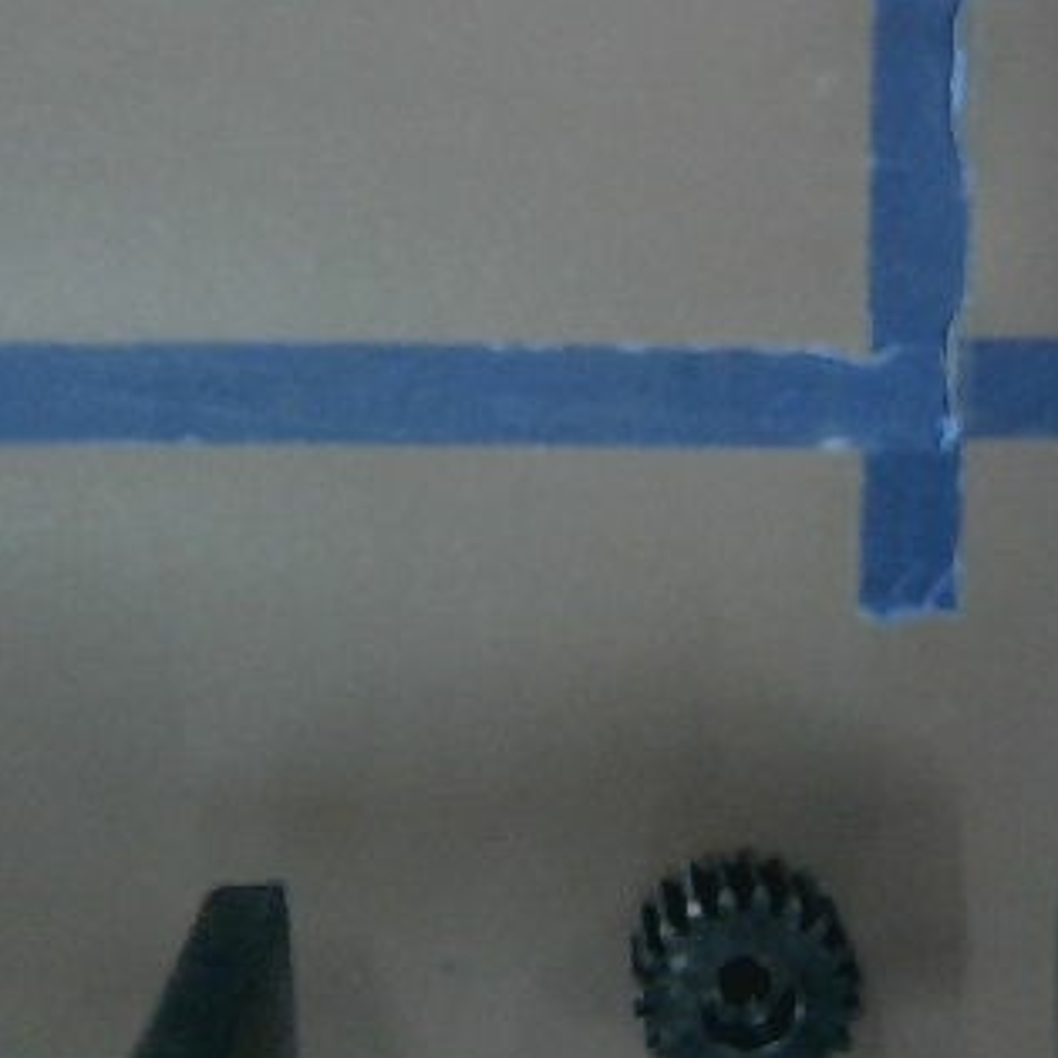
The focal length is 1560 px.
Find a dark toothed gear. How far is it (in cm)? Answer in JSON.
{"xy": [742, 948], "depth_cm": 15.0}
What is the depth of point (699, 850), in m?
0.157
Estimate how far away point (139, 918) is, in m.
0.157
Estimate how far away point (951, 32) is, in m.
0.150
